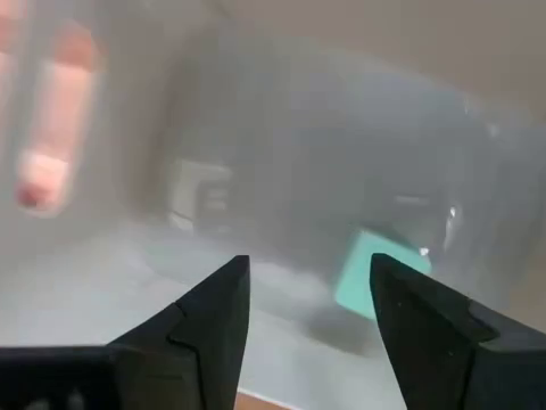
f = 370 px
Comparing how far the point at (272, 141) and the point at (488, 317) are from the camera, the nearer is the point at (488, 317).
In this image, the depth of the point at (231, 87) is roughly 170 millimetres.
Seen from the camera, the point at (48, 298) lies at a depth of 129 millimetres.
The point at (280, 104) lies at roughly 170 millimetres from the camera.
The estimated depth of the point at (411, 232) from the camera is 174 millimetres.
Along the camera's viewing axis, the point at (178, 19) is 169 millimetres out.
